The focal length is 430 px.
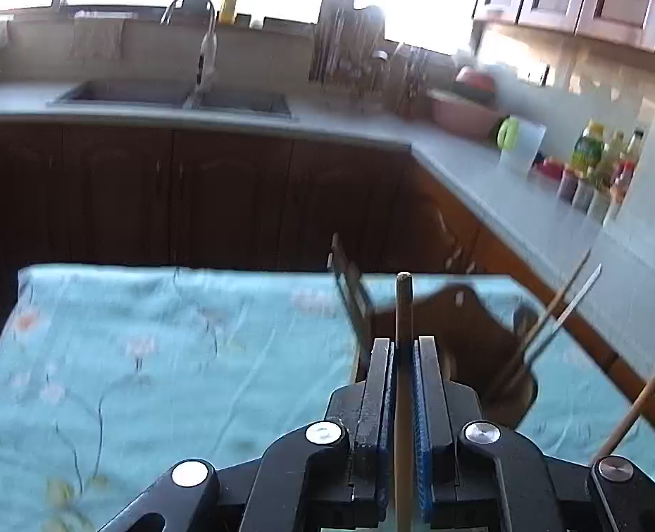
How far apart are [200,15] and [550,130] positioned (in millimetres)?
1373

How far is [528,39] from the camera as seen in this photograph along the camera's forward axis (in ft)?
4.77

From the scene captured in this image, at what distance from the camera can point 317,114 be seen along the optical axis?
135.6 cm

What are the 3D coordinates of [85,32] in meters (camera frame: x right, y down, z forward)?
(-0.977, -0.857, 1.310)

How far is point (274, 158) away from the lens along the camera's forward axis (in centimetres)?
121.9

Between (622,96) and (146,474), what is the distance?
4.745 ft

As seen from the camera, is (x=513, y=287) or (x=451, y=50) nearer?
(x=513, y=287)

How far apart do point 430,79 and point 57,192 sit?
1418 millimetres

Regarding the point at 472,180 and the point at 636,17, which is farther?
the point at 472,180

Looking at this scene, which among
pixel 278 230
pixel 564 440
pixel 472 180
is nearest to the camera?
pixel 564 440

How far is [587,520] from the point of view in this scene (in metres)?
0.06

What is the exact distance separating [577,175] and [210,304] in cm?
98.0

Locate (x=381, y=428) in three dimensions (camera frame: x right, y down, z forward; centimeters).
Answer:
(1.0, 3.4, 8.5)

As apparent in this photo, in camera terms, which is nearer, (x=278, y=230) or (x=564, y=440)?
(x=564, y=440)

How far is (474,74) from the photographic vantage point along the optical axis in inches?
60.51

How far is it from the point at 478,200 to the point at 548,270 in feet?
0.93

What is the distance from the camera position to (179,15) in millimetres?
1373

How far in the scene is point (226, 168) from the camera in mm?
1204

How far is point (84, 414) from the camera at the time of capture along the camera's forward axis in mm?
357

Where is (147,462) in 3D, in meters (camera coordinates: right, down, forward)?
(-0.165, 0.173, 0.335)

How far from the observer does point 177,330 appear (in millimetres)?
488

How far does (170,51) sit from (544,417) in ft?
5.37

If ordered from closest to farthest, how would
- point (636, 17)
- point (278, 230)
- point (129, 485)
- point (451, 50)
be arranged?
point (129, 485) < point (636, 17) < point (278, 230) < point (451, 50)
